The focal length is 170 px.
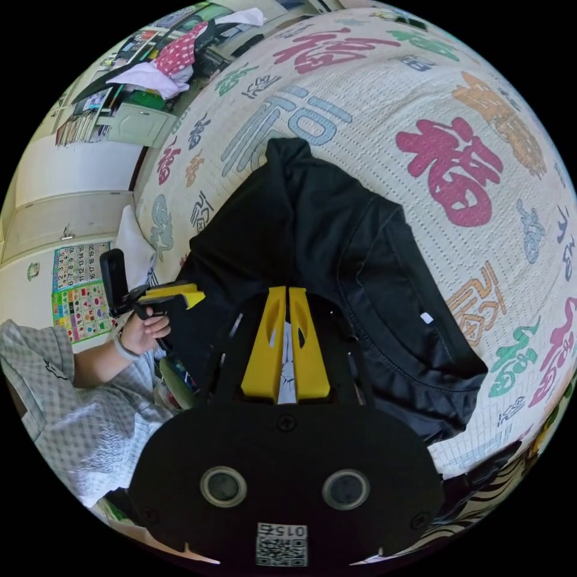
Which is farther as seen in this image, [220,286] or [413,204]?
[220,286]

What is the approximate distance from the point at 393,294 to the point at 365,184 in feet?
0.34

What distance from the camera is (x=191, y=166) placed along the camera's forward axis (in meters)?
0.22

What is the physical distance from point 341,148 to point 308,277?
13.6cm

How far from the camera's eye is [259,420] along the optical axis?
0.04m

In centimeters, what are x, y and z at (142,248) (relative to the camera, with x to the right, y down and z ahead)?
(-37.8, -11.5, 32.3)

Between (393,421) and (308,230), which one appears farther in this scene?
(308,230)

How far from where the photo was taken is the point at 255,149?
16.0cm

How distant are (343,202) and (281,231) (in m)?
0.07

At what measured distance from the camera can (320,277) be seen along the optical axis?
163 millimetres

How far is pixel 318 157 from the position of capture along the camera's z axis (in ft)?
0.45

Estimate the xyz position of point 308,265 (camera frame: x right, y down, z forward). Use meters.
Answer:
(0.018, -0.028, 0.164)

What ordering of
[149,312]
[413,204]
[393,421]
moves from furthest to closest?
[149,312] > [413,204] > [393,421]

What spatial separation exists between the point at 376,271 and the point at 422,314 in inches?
2.25

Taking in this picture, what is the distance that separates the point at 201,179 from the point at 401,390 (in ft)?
1.29

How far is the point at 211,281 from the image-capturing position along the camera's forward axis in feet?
0.73

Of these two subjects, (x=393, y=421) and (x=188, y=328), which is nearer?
(x=393, y=421)

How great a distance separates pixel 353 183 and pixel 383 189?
2.8 centimetres

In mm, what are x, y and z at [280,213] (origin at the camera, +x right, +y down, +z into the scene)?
(-10, -82, 162)

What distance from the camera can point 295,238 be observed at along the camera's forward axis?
0.16 m

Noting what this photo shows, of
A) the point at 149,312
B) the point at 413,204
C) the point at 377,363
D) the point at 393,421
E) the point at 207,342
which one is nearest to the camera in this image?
the point at 393,421

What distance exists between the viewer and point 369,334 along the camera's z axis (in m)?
0.15

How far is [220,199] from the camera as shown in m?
0.20
